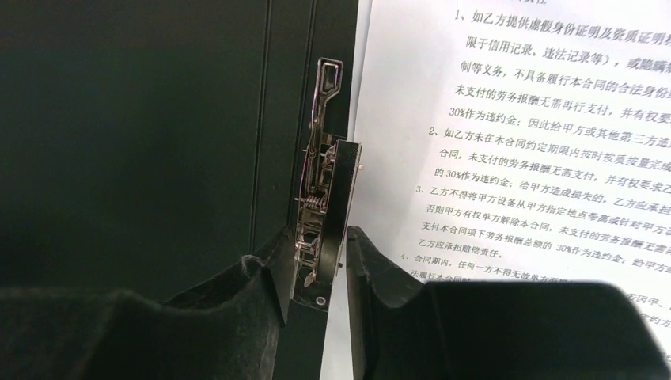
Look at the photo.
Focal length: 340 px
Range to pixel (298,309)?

Around 19.6 centimetres

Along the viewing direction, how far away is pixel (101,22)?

Around 16.2 centimetres

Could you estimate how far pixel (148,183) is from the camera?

Around 18.8 centimetres

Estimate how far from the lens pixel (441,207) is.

Around 15.8 centimetres

